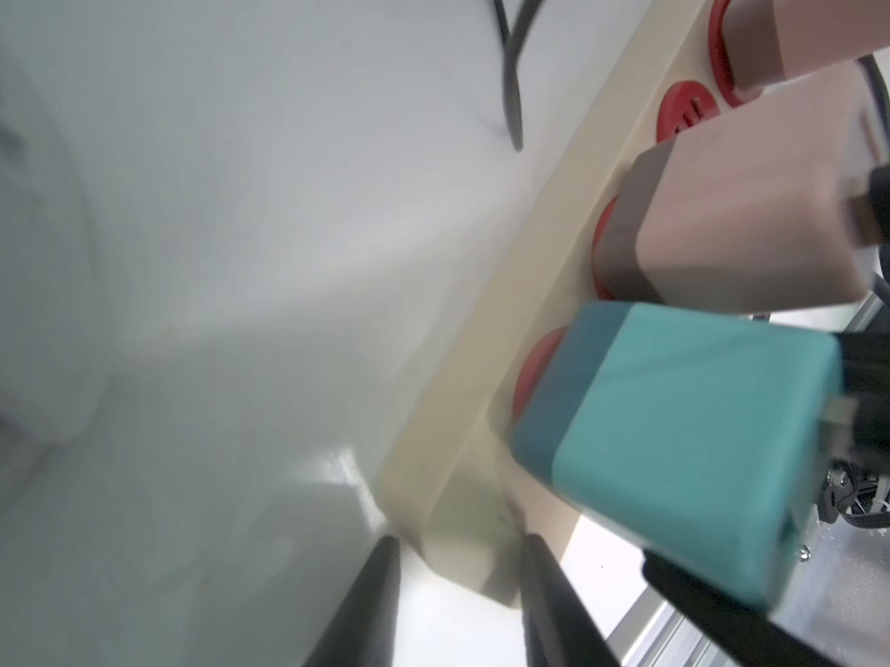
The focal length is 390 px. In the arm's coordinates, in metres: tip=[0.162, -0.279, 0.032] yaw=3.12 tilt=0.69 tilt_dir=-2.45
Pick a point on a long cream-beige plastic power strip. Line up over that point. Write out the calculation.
Long cream-beige plastic power strip: at (460, 501)
Spot straight below the gripper: (458, 549)
Offset right in the image ≈ -0.002 m
Offset up in the image ≈ 0.014 m
Image right, in the arm's axes = (cos(yaw), sin(yaw)) = (cos(3.12), sin(3.12)) = (-1.000, 0.022)
Image up, in the arm's axes = (-sin(yaw), cos(yaw)) = (-0.022, -1.000)
Move = offset right × image right + offset up × image up = -0.002 × (-1.000, 0.022) + 0.014 × (-0.022, -1.000) = (0.002, -0.014) m
Goal = tip + move = (0.162, -0.279) + (0.002, -0.014) = (0.164, -0.293) m
Distance to move = √(0.002² + (-0.014)²) = 0.014 m
Already lined up (within 0.02 m)? 0.014 < 0.02, so yes
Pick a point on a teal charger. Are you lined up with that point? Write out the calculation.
Teal charger: at (666, 428)
Spot straight below the gripper: (458, 549)
Offset right in the image ≈ 0.017 m
Offset up in the image ≈ 0.035 m
Image right, in the arm's axes = (cos(yaw), sin(yaw)) = (cos(3.12), sin(3.12)) = (-1.000, 0.022)
Image up, in the arm's axes = (-sin(yaw), cos(yaw)) = (-0.022, -1.000)
Move = offset right × image right + offset up × image up = 0.017 × (-1.000, 0.022) + 0.035 × (-0.022, -1.000) = (-0.018, -0.035) m
Goal = tip + move = (0.162, -0.279) + (-0.018, -0.035) = (0.144, -0.314) m
Distance to move = √((-0.018)² + (-0.035)²) = 0.039 m
Lined up (within 0.02 m)? 0.039 ≥ 0.02, so no
